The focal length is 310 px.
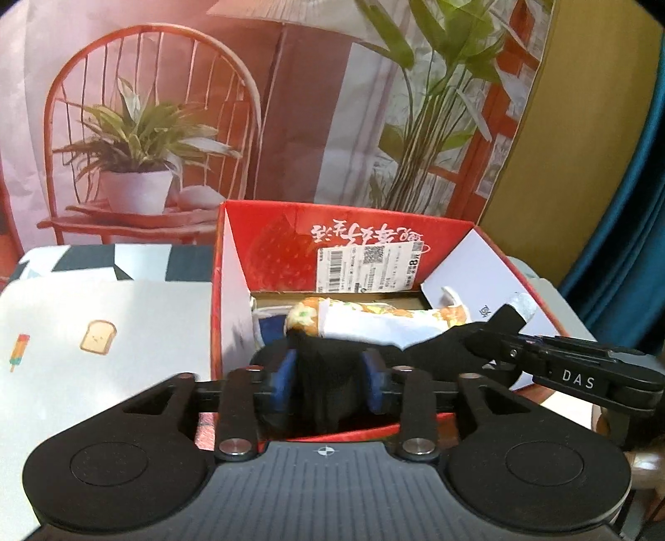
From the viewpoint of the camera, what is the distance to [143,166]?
43.5 centimetres

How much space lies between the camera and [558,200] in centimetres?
55.3

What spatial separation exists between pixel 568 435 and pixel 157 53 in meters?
0.555

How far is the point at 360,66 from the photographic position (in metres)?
0.408

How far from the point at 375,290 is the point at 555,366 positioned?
0.266m

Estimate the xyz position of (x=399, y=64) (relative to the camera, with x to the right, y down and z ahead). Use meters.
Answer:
(0.118, -0.355, 0.413)

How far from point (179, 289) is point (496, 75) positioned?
2.138ft

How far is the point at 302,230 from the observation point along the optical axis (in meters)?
0.317

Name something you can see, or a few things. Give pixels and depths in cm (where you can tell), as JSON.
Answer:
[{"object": "black glove", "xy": [328, 374]}, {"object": "blue curtain", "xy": [627, 216]}, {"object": "open red box", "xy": [215, 299], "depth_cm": 18.8}, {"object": "popsicle", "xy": [20, 349]}]

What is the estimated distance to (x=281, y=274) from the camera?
347mm

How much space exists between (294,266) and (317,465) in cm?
29.5

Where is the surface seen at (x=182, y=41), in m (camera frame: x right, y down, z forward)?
(-0.213, -0.351, 0.318)

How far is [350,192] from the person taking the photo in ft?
1.877

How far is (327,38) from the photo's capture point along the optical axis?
0.367 m

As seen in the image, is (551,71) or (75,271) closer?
(75,271)

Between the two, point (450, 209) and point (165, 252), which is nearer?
point (165, 252)

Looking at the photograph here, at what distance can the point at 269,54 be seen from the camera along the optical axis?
0.369 metres

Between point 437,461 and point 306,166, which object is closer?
point 437,461
